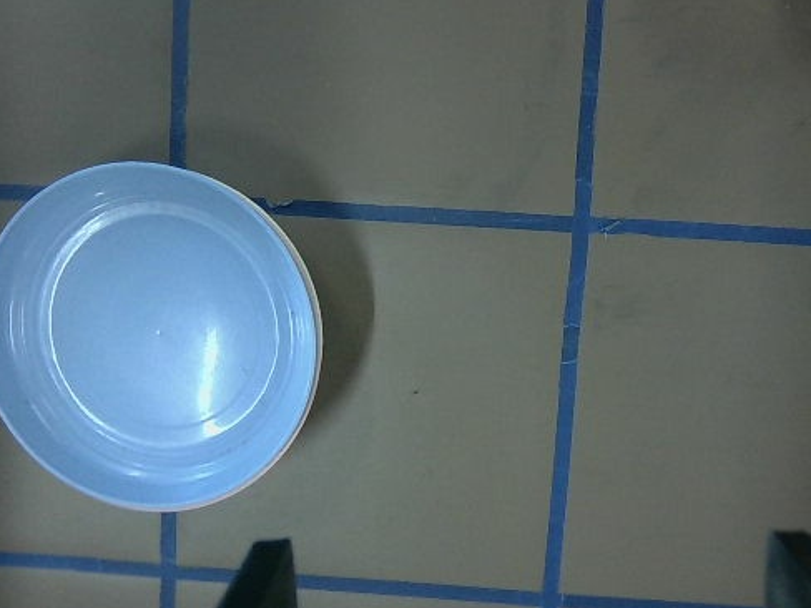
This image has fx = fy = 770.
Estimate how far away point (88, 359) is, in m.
0.479
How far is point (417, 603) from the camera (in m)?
0.498
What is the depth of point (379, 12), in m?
0.456
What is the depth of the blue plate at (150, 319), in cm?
46.7
